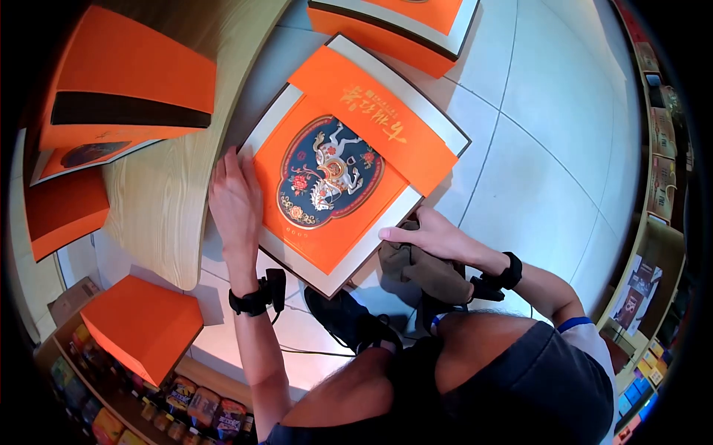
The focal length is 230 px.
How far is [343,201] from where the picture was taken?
1.088ft

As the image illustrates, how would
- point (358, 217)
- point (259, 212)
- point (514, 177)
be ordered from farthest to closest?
point (514, 177) → point (358, 217) → point (259, 212)

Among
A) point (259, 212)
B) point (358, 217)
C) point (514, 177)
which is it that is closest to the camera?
point (259, 212)

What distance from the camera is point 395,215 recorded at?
13.30 inches

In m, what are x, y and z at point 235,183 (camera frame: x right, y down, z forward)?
(-0.159, -0.055, 0.274)

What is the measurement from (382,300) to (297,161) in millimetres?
353

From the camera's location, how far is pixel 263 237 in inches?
13.56

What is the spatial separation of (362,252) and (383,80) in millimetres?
263

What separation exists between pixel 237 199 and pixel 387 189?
0.211 m

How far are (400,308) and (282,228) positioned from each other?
33.5cm

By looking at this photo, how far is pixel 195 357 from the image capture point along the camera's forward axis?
1.854ft

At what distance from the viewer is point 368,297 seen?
49.1cm

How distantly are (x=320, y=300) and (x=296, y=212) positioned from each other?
0.197 metres

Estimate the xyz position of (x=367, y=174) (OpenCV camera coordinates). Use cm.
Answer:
(1.9, -7.2, 32.1)

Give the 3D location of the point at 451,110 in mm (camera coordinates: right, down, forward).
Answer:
(197, -229, 389)

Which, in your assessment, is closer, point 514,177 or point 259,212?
point 259,212

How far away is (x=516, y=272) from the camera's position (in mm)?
262

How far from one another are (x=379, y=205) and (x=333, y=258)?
0.110 meters

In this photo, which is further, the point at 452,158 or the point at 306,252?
the point at 306,252

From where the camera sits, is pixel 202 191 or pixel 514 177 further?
pixel 514 177

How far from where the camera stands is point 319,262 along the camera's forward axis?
1.178ft

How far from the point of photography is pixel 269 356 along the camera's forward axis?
29.6 cm

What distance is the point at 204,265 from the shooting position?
0.484 m
